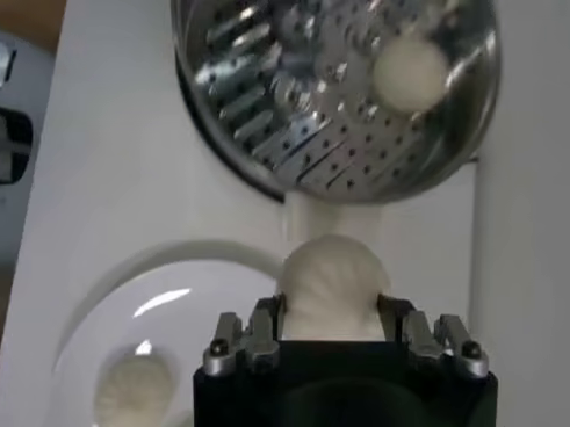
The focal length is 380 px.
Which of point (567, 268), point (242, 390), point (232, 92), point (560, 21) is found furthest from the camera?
point (560, 21)

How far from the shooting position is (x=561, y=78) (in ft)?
1.527

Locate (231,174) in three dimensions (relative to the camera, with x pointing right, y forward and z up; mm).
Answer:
(-68, 502, 50)

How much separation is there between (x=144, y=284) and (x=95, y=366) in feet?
0.337

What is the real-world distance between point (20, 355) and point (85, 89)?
1.026ft

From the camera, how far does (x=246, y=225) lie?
1.637 ft

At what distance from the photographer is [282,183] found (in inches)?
14.22

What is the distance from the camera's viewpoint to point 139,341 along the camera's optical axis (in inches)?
17.90

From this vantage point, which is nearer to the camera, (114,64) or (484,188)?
(114,64)

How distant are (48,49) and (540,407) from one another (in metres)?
1.261

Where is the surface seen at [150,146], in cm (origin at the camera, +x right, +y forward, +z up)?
(-16.6, 48.5, 8.3)

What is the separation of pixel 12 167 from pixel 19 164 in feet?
0.051

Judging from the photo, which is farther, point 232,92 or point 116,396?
point 116,396

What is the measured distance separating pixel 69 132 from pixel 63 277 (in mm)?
170

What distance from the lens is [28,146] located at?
36.38 inches

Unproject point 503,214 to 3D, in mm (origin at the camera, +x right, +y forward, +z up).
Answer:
(319, 530, -1)

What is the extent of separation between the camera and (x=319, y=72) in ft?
1.268

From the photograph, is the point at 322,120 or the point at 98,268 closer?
the point at 322,120

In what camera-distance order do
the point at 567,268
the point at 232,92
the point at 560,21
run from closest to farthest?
the point at 232,92, the point at 567,268, the point at 560,21

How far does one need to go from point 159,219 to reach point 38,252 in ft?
0.440

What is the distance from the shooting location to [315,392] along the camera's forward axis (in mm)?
132

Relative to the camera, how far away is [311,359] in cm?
15.3

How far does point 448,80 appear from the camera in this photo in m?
0.381
